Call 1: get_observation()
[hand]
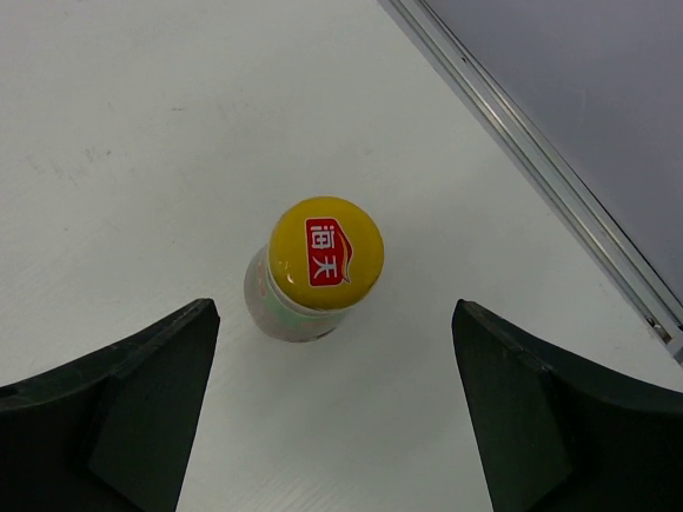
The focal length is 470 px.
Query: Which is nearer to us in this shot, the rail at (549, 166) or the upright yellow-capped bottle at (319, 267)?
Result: The upright yellow-capped bottle
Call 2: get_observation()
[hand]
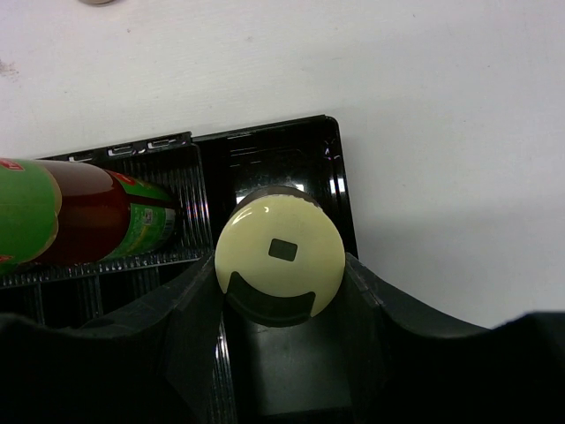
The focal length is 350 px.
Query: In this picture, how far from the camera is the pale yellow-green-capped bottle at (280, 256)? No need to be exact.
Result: Approx. 12 centimeters
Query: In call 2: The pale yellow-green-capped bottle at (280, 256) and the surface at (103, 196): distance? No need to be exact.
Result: Approx. 10 centimeters
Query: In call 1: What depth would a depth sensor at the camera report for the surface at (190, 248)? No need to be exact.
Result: Approx. 31 centimeters
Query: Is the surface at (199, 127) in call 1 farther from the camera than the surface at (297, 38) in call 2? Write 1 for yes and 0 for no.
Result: 1
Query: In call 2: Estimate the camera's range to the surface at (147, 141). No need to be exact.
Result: Approx. 22 centimeters
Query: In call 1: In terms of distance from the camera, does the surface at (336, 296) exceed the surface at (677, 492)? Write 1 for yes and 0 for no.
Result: 1
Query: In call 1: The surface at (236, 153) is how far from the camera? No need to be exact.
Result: Approx. 32 centimeters
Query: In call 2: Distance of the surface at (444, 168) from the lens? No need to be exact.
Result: Approx. 26 centimeters
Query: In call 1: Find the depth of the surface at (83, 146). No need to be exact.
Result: Approx. 30 centimeters
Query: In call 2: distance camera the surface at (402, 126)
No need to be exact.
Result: Approx. 26 centimeters
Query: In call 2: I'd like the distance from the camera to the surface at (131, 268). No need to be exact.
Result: Approx. 23 centimeters
